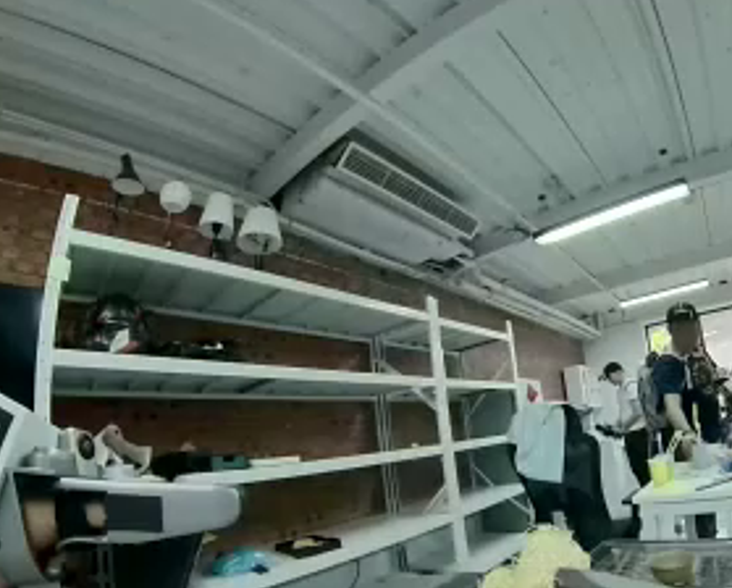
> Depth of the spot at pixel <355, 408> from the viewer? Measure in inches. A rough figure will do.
The spot at pixel <355, 408> sits 109 in from the camera.
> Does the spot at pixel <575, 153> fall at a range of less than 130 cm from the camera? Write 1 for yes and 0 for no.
0
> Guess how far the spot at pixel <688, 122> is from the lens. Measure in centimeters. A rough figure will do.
The estimated depth of the spot at pixel <688, 122> from the camera is 202 cm.
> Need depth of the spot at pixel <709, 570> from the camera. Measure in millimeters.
The spot at pixel <709, 570> lies at roughly 524 mm from the camera.
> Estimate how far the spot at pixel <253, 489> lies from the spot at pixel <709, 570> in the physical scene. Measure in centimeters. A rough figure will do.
The spot at pixel <253, 489> lies at a distance from the spot at pixel <709, 570> of about 223 cm.
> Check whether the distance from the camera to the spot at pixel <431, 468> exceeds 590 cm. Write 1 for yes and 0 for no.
0
